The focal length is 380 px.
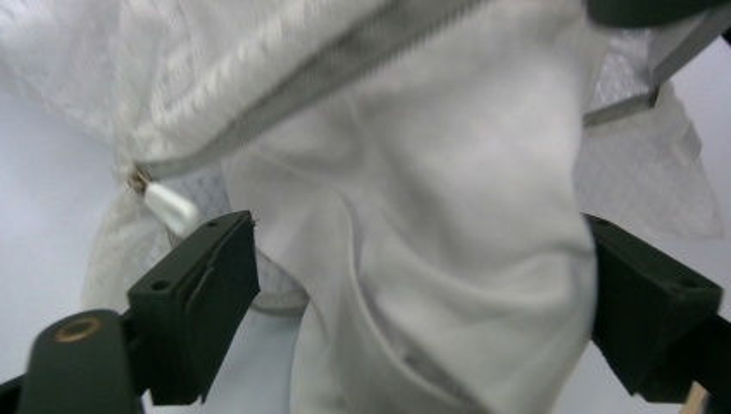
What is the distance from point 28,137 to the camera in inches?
5.99

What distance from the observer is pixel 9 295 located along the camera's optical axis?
0.138 meters

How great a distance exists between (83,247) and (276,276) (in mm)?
76

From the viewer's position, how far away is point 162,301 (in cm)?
6.3

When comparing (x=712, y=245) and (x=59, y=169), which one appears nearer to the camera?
(x=59, y=169)

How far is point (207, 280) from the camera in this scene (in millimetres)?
72

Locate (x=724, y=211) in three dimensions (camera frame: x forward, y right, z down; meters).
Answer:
(0.247, 0.239, 0.003)

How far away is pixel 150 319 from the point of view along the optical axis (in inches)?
2.49

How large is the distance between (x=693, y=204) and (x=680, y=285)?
230 millimetres

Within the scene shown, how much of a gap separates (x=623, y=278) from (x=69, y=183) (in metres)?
0.191

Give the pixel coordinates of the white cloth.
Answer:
[449,214]

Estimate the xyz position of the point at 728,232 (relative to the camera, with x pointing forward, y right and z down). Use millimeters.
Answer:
(242, 236, 16)

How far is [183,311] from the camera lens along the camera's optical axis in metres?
0.065

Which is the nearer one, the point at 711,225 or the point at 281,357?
the point at 281,357

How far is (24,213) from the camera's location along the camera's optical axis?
0.477 feet

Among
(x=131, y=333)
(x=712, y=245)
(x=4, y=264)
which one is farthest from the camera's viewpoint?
(x=712, y=245)

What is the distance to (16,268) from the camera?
0.460ft
